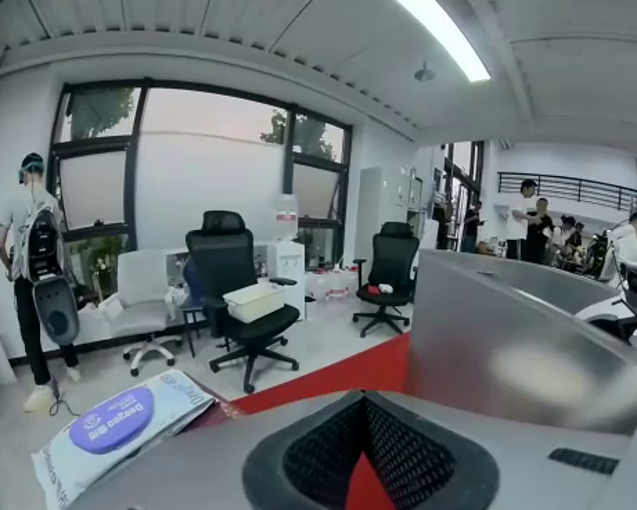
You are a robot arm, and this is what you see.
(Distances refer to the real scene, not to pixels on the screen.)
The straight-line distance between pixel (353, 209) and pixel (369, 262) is 0.8 meters.
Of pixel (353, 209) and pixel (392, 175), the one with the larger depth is pixel (353, 209).
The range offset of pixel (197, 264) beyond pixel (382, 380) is 1.0 meters.
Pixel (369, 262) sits 2.7 meters from the camera.
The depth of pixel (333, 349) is 1.7 meters.
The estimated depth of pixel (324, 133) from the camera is 2.8 meters.
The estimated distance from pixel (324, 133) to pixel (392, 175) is 1.1 meters.
